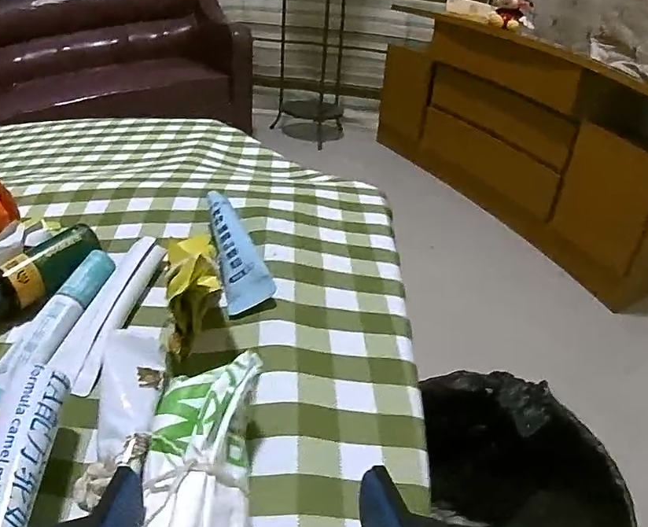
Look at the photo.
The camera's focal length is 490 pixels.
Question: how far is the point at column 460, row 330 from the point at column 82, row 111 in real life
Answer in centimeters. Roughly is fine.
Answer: The real-world distance between the point at column 82, row 111 and the point at column 460, row 330 is approximately 148 centimetres.

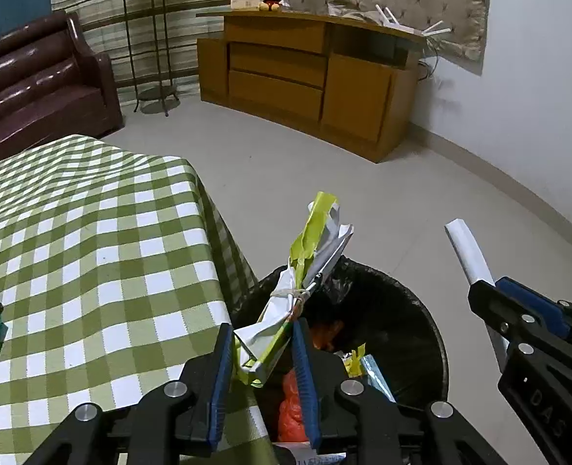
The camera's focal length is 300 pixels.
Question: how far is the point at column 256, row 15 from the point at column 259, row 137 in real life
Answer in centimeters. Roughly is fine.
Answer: The real-world distance between the point at column 259, row 137 and the point at column 256, row 15 is approximately 69 centimetres.

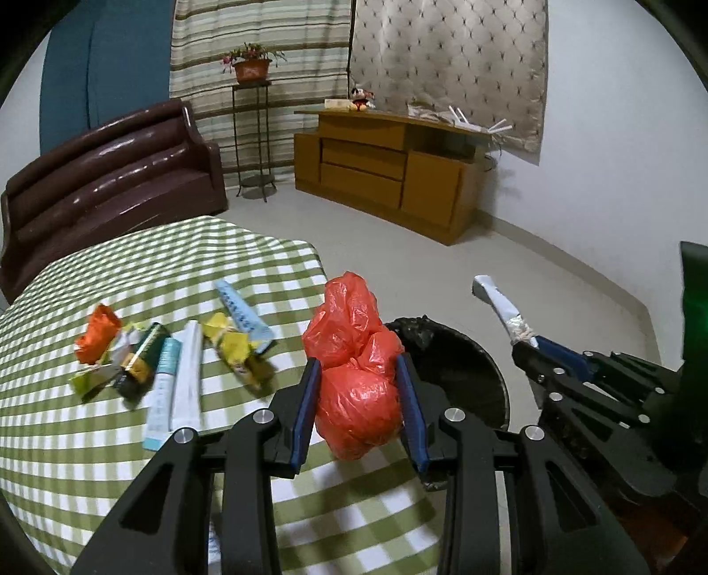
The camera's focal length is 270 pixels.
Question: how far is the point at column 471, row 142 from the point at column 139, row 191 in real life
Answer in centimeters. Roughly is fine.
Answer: The real-world distance between the point at column 139, row 191 and the point at column 471, row 142 is approximately 227 centimetres.

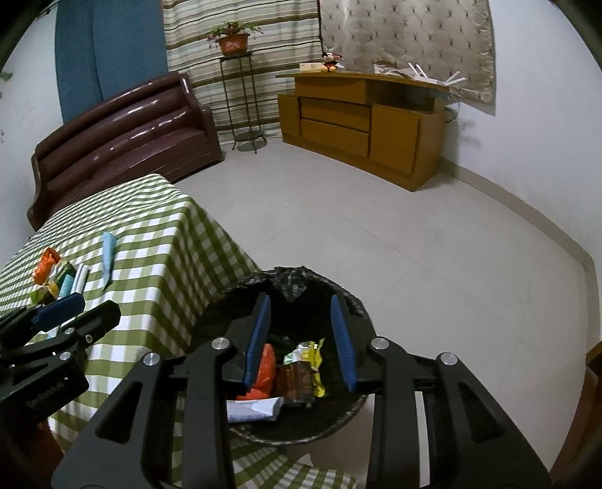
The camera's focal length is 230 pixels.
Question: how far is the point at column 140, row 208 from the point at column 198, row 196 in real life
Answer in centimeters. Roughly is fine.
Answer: The real-world distance between the point at column 198, row 196 and the point at column 140, row 208 is approximately 130 centimetres.

